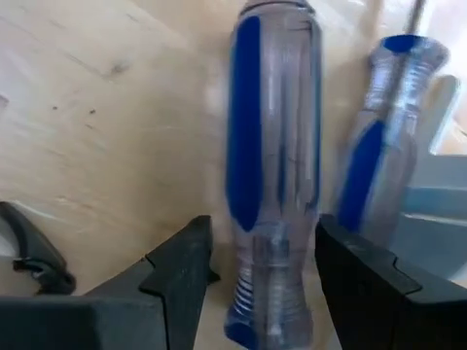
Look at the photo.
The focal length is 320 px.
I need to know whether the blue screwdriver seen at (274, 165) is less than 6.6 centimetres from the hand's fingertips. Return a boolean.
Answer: true
